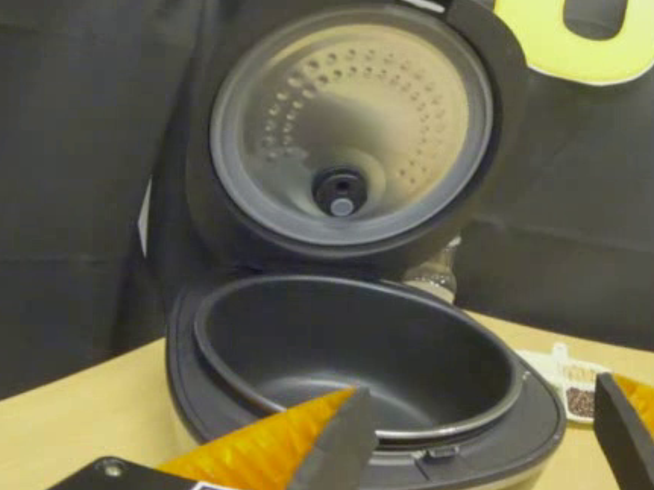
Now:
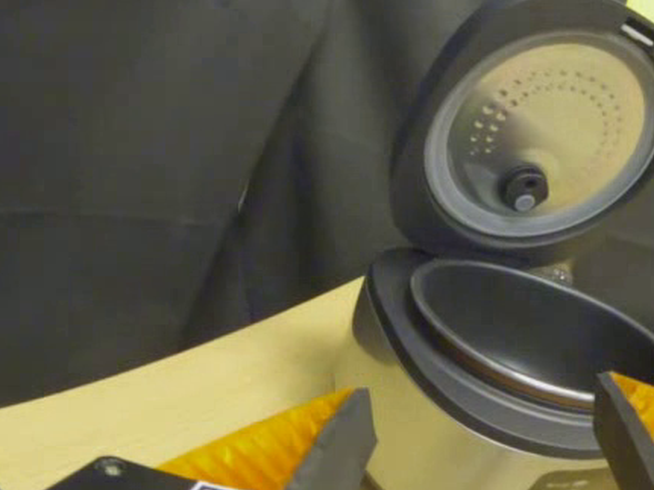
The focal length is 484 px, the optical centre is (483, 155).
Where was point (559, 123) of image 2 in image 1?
[363, 114]
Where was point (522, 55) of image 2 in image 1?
[297, 43]
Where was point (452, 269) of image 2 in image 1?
[260, 287]
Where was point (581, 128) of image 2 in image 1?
[393, 117]
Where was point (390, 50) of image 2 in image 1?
hidden
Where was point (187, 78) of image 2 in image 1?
[67, 113]
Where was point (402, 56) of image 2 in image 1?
hidden
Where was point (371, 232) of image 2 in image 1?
hidden
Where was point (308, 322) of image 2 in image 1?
hidden
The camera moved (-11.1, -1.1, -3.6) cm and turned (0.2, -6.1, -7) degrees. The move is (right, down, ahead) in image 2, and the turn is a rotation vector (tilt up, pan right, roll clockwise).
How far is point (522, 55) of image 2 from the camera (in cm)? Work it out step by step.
Match in image 1: (297, 43)
Lens distortion: too large to triangulate
Estimated depth ≈ 33.3 cm
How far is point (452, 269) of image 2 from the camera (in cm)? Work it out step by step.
Match in image 1: (260, 287)
Lens distortion: too large to triangulate
Estimated depth ≈ 37.8 cm
